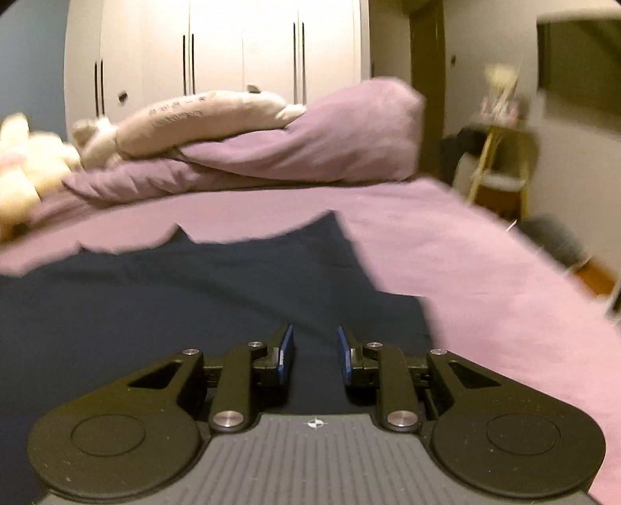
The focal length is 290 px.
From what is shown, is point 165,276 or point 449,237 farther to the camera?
point 449,237

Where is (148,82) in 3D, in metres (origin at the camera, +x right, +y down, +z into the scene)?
(-1.231, -1.301, 1.714)

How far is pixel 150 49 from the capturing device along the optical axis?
1591 millimetres

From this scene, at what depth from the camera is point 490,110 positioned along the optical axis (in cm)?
149.1

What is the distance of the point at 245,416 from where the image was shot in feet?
0.19

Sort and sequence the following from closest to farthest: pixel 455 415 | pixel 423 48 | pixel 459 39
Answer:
pixel 455 415
pixel 459 39
pixel 423 48

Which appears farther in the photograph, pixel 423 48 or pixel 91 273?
pixel 423 48

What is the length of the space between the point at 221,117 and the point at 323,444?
0.73 metres

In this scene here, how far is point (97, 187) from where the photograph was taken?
2.007 ft

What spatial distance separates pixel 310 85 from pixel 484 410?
7.254 ft

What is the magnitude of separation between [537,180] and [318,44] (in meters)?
1.81

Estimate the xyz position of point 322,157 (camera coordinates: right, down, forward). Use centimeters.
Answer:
(2.5, -19.5, 58.4)

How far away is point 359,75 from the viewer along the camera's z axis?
1.86m

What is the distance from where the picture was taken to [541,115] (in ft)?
4.45

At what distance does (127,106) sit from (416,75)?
3231mm

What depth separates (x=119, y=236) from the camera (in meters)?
0.47

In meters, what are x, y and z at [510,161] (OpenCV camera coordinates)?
(1.456, -0.678, 1.724)

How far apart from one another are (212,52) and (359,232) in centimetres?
207.5

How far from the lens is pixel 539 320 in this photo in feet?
0.69

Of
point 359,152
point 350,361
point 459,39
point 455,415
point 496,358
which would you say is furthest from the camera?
point 459,39

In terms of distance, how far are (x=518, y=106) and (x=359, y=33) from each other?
4.019 ft

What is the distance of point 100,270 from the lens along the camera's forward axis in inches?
9.18

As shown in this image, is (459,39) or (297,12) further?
(459,39)
